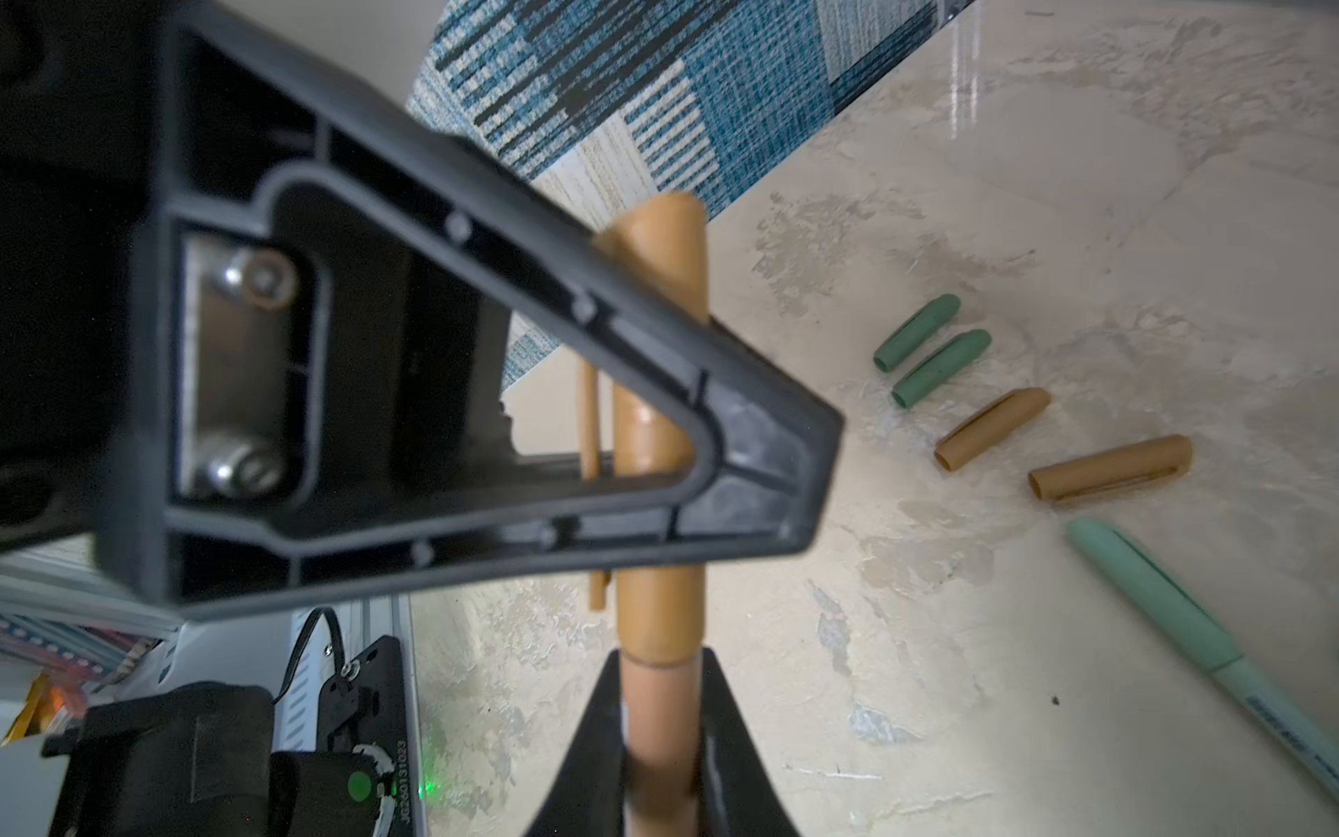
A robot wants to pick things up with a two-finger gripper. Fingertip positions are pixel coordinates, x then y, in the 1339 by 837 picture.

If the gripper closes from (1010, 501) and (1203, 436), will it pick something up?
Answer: Yes

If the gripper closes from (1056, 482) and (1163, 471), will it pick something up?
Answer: No

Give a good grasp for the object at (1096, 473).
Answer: [[1082, 439], [1135, 518]]

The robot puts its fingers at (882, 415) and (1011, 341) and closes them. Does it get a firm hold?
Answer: Yes

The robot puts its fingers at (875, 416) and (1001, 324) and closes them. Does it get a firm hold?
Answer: Yes

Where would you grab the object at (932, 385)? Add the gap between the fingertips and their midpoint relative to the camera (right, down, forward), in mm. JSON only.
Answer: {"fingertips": [[875, 417], [1004, 325]], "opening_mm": 87, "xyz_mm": [160, -22, 272]}

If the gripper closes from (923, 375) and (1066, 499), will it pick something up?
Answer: No

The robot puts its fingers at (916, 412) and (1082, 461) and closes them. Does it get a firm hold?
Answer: No

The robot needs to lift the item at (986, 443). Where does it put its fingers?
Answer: [[914, 482], [1059, 375]]

